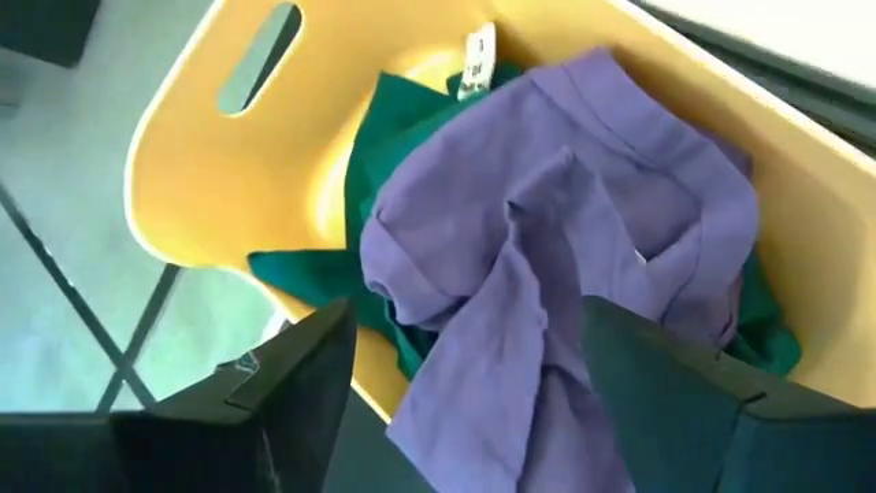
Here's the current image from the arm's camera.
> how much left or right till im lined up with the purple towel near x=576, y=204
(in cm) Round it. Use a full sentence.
Relative to the jaws, the side-to-side position of the purple towel near x=576, y=204 is 4cm to the right.
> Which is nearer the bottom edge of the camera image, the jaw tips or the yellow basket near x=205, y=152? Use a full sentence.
The jaw tips are nearer the bottom of the camera image than the yellow basket near x=205, y=152.
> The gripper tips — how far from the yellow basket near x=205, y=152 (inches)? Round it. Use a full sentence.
Measured at the fingertips, my distance to the yellow basket near x=205, y=152 is 7in.
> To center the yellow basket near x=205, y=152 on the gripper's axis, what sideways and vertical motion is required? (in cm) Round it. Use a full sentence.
The sideways and vertical offset from the gripper's axis to the yellow basket near x=205, y=152 is 13cm to the left and 2cm up.
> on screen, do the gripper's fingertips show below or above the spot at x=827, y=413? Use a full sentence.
In the photo, the gripper's fingertips are above the spot at x=827, y=413.
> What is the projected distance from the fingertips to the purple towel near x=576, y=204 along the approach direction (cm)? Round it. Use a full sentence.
For the fingertips to be even with the purple towel near x=576, y=204, the arm must advance 5cm.
